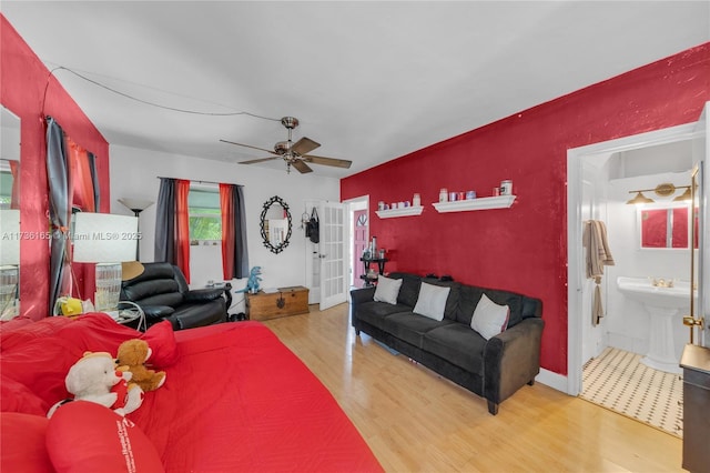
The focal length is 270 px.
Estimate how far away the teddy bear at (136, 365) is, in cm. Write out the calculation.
Edges: (125, 341), (154, 390)
Real span: about 28.5 cm
Span in the image = sqrt((154 - 125)^2 + (390 - 341)^2) = 57 px
Distance from the camera = focal length * real span / span in the image = 270 * 28.5 / 57 = 135.0 cm
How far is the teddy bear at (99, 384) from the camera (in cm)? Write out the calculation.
Edges: (65, 377), (142, 401)
Real span: about 32.4 cm
Span in the image = sqrt((142 - 65)^2 + (401 - 377)^2) = 81 px
Distance from the camera = focal length * real span / span in the image = 270 * 32.4 / 81 = 108.0 cm
